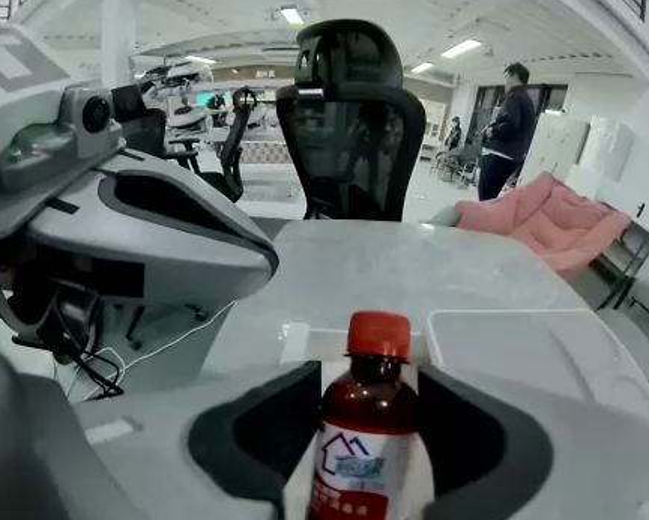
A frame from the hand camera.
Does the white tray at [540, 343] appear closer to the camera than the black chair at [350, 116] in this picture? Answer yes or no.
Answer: Yes
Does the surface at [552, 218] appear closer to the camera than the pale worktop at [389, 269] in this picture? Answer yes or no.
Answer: No
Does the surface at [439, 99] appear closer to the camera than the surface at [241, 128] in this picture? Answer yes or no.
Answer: No
